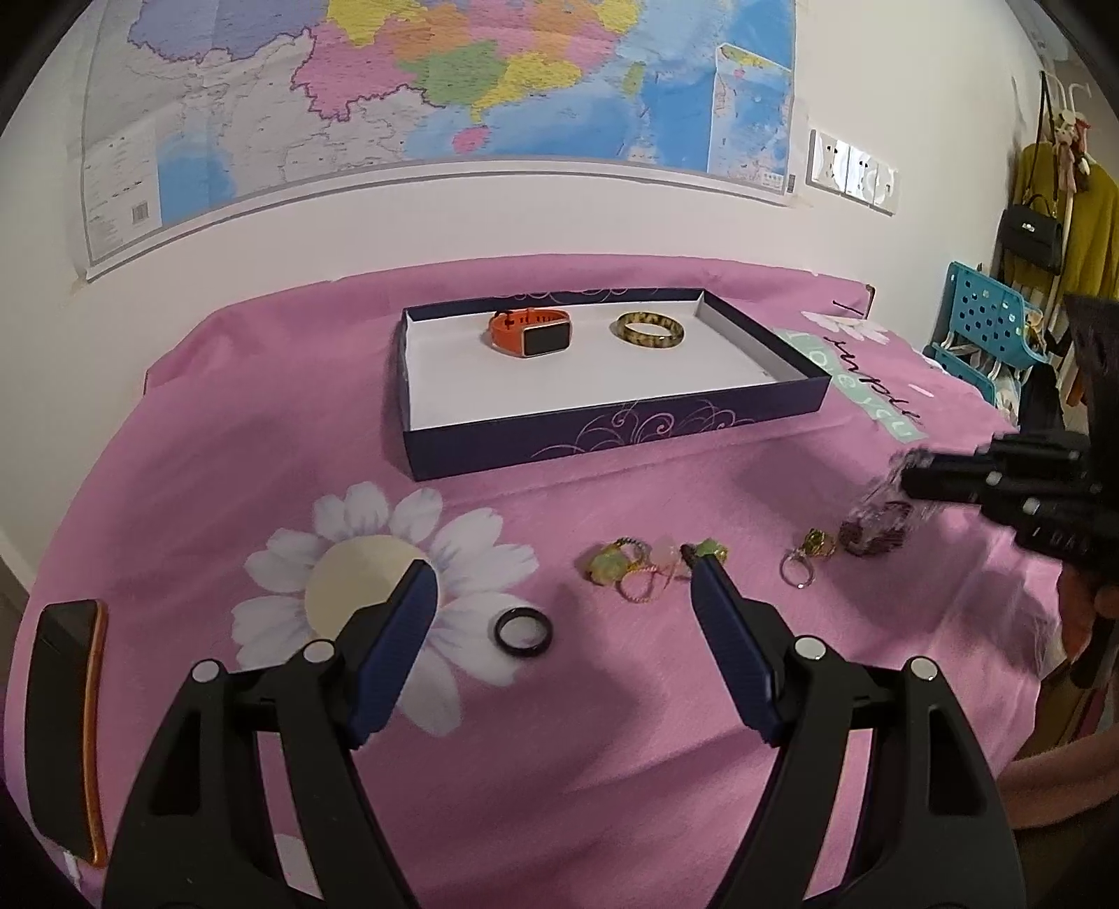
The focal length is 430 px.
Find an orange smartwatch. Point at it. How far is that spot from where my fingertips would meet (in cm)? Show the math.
Where the fingertips would meet: pixel (561, 564), depth ≈ 13.1 cm
Orange smartwatch: pixel (529, 333), depth ≈ 31.4 cm
Forward = object depth − fingertip depth = 31.4 − 13.1 = 18.3 cm
Right of the fingertips ≈ -2.4 cm
Down from the fingertips ≈ -12.3 cm
Straight-line distance = √(forward² + right² + down²) = √(18.3² + (-2.4)² + (-12.3)²) = 22.2 cm
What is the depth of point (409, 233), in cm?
38.3
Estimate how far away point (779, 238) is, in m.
0.50
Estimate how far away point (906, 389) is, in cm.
34.5
